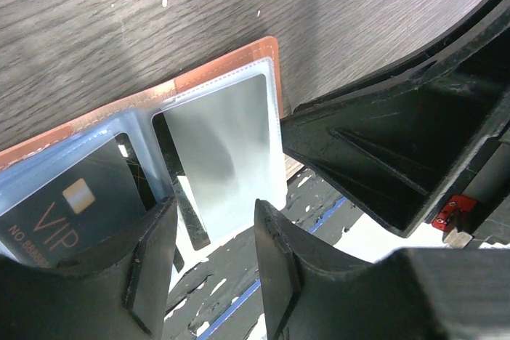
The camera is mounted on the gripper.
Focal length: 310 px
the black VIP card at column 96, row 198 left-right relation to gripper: left
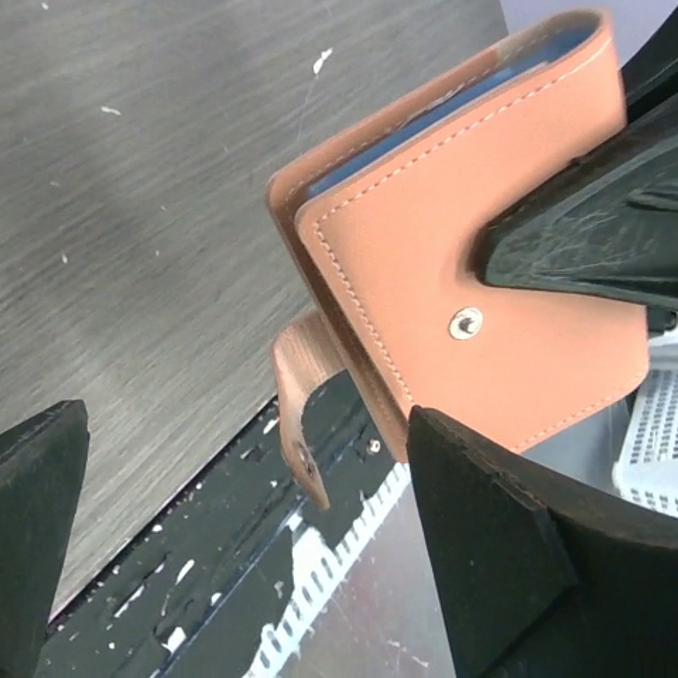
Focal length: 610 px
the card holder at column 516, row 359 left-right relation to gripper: right
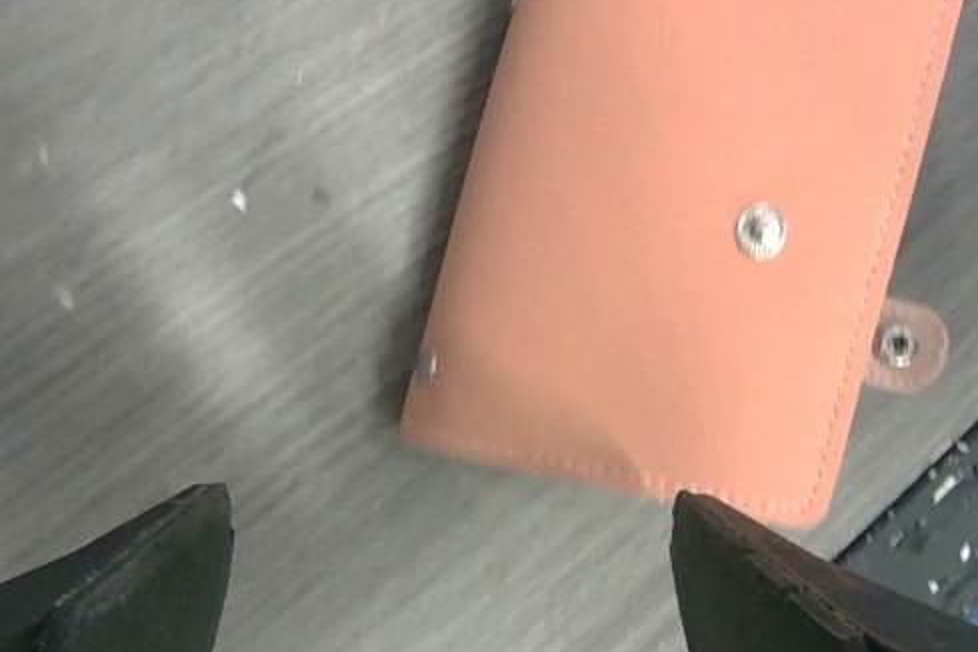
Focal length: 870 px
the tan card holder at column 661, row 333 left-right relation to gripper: right
